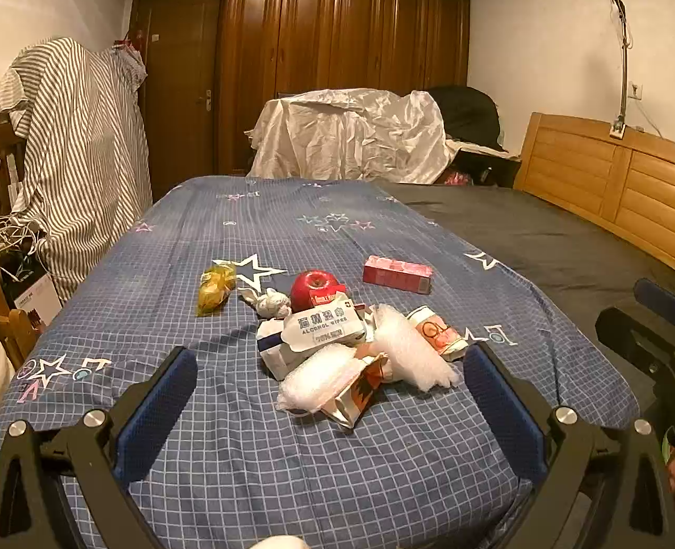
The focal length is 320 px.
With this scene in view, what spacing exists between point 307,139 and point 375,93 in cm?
66.1

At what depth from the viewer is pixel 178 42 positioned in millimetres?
1920

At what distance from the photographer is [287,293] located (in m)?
0.547

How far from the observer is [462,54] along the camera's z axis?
80.43 inches

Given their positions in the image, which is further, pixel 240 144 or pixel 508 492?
pixel 240 144

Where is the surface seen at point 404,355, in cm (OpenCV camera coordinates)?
(7.7, 9.3, 35.8)

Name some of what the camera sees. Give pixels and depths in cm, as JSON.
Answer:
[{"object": "striped cloth", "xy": [77, 161], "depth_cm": 101.6}, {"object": "red apple", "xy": [311, 288], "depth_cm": 47.7}, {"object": "blue checked bedsheet", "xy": [235, 470], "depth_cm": 24.7}, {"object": "alcohol wipes pack", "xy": [324, 327], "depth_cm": 37.6}, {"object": "crumpled tissue", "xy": [271, 303], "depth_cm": 45.4}, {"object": "yellow wrapper", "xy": [215, 288], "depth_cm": 46.5}]

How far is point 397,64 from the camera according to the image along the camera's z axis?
198.8 cm

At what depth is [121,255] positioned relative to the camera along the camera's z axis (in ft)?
1.940

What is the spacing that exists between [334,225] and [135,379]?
2.215ft

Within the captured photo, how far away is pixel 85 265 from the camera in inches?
40.82

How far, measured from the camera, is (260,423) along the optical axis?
0.998 ft

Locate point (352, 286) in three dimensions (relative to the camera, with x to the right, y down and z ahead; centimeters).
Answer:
(2.9, 2.2, 60.1)

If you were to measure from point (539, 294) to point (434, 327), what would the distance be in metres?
0.359

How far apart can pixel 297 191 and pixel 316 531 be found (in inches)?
44.68

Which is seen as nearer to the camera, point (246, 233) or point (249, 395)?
point (249, 395)

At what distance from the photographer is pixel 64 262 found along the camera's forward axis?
2.984ft

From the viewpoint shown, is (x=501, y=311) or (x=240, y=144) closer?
(x=501, y=311)
